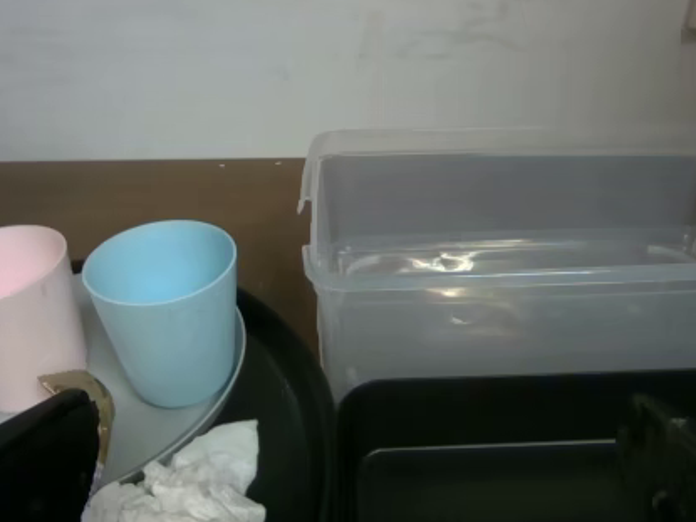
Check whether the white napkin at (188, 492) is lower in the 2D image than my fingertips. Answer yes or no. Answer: Yes.
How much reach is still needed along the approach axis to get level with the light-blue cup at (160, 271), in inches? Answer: Approximately 8.1in.
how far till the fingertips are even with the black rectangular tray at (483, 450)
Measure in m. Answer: Approximately 0.138m.
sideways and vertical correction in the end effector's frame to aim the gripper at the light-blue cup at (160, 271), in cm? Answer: 11.5cm left and 8.9cm down.
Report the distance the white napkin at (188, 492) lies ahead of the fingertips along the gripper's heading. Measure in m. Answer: Approximately 0.089m.
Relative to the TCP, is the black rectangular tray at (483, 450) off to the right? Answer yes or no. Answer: Yes.
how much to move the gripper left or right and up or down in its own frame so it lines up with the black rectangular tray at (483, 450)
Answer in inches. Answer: 2.7in right and 6.2in down.
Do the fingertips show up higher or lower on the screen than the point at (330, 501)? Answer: Higher.
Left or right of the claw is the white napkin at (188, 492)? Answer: Left.
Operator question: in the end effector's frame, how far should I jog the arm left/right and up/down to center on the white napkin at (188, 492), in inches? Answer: 2.8in left and 5.1in down.
